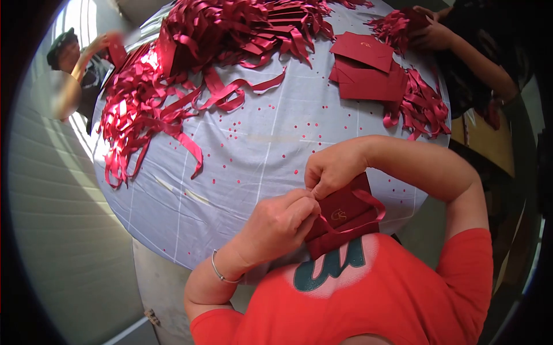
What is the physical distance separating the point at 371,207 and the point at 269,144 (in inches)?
8.70

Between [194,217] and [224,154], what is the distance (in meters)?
0.139

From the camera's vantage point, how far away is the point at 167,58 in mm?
298

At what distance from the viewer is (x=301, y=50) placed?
0.338m

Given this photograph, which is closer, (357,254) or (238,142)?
(357,254)

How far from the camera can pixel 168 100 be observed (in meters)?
0.351

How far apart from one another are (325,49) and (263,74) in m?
0.180

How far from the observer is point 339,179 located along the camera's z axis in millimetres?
214

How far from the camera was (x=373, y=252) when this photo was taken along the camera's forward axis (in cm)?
21.0

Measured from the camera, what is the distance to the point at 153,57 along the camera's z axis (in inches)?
13.43

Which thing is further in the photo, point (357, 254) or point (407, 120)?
point (407, 120)

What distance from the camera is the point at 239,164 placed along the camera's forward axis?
0.322 m

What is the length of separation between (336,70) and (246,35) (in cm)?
24.3

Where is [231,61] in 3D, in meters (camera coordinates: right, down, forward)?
(-0.120, -0.278, 0.357)

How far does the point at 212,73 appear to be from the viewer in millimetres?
347

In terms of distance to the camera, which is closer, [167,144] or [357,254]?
[357,254]

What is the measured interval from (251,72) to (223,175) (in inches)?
9.46

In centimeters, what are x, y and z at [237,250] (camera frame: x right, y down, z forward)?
(-5.7, 10.1, 21.5)

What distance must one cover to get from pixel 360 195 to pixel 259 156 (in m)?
0.189

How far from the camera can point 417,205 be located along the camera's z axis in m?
0.307

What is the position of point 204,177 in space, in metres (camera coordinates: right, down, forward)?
(-0.149, 0.006, 0.323)
